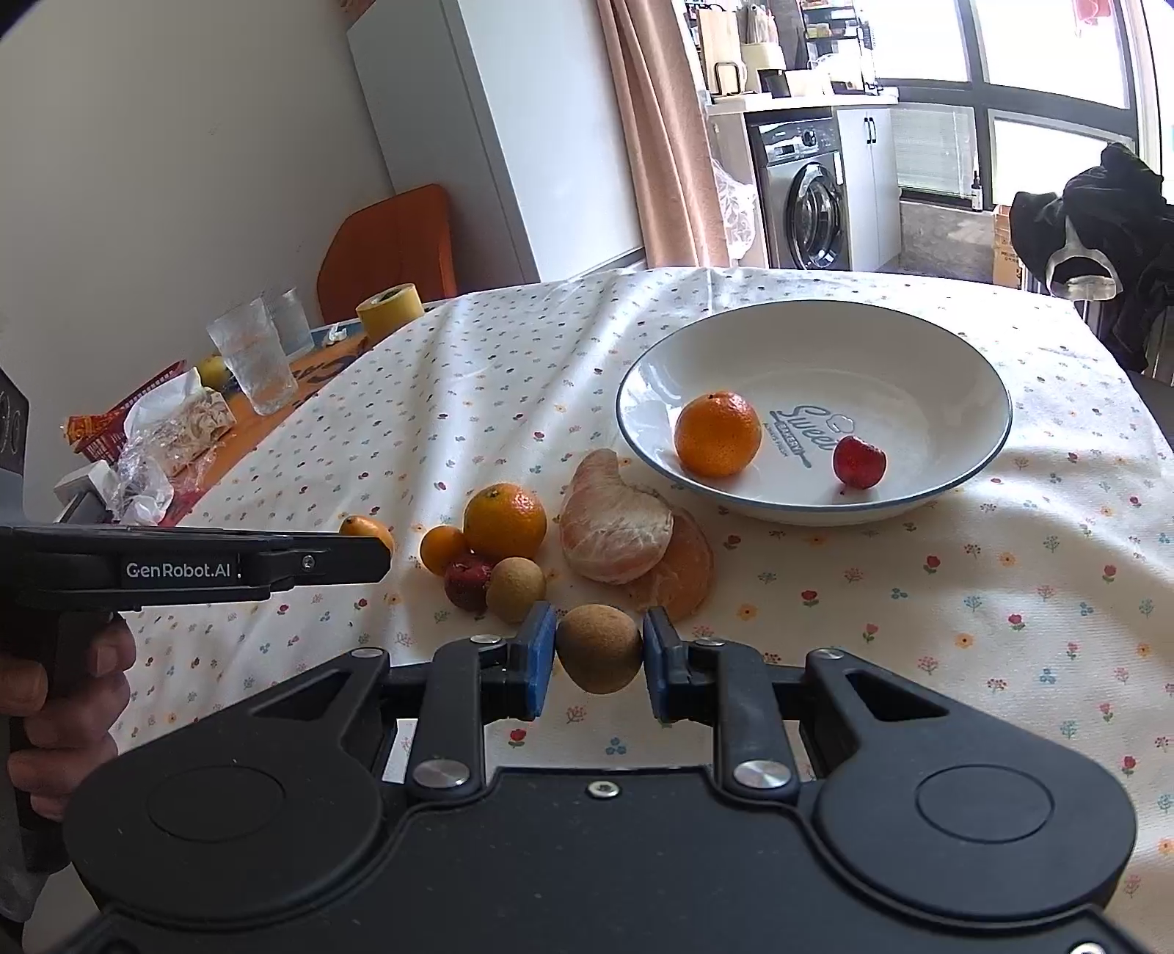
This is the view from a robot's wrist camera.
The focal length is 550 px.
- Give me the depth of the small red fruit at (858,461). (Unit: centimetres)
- Roughly 22.7 centimetres.
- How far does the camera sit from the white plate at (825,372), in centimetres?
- Roughly 31.6 centimetres.
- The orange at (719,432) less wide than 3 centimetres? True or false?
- False.
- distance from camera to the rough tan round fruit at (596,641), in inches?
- Roughly 4.8 inches.
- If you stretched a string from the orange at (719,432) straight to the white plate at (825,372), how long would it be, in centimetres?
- Roughly 11.6 centimetres.
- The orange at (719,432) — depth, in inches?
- Roughly 9.9 inches.
